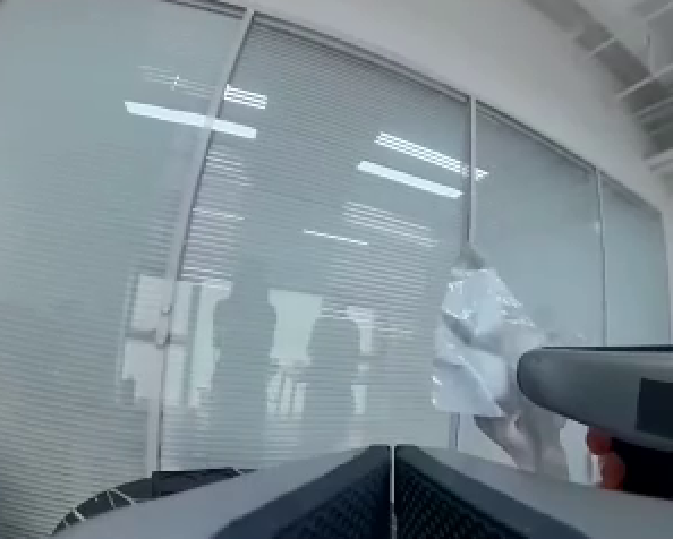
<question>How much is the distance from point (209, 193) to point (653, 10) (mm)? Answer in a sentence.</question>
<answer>Measured point to point, point (209, 193) and point (653, 10) are 3045 mm apart.</answer>
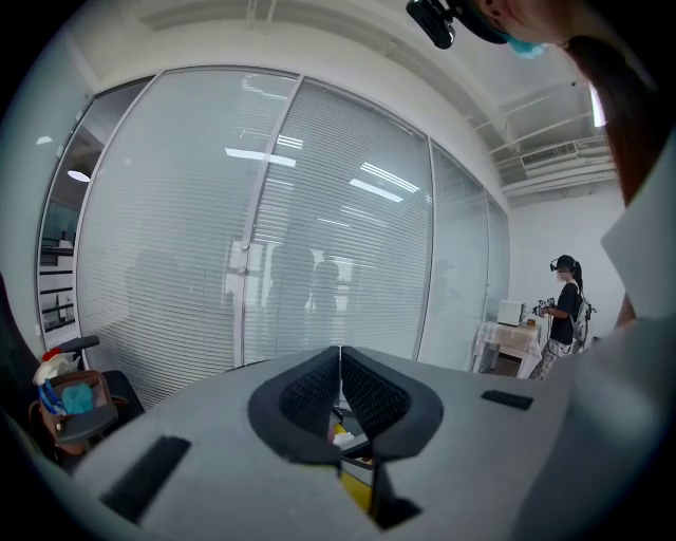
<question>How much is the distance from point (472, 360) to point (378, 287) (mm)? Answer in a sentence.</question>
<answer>Measured point to point, point (472, 360) and point (378, 287) are 1797 mm apart.</answer>
